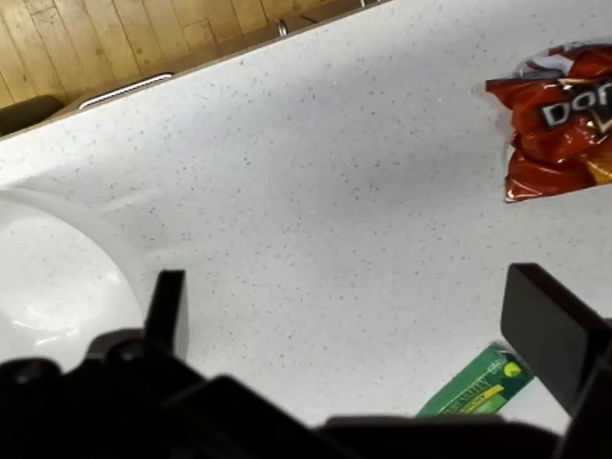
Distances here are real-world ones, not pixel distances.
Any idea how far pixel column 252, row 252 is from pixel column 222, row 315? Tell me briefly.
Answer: 63 mm or so.
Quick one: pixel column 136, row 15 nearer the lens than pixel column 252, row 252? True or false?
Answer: false
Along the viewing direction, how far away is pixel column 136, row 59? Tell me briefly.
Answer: It's 1240 mm away.
